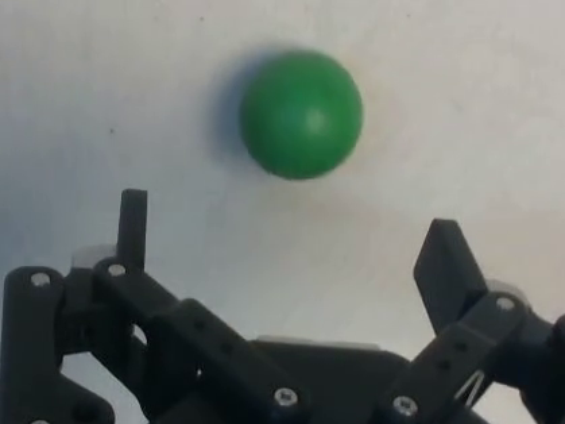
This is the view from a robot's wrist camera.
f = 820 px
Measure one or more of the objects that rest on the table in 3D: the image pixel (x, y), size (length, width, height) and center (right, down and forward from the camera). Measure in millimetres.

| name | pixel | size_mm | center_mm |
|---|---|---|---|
| green ball | [301, 115] | [40, 35, 39] | [4, -36, 302] |

